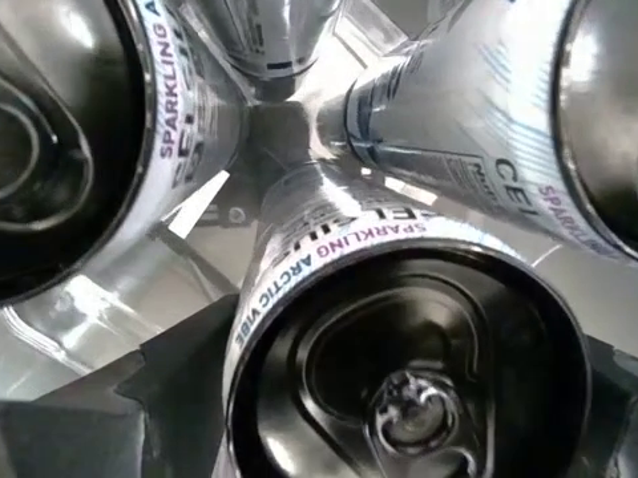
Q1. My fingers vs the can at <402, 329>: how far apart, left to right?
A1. 0.1 cm to the right.

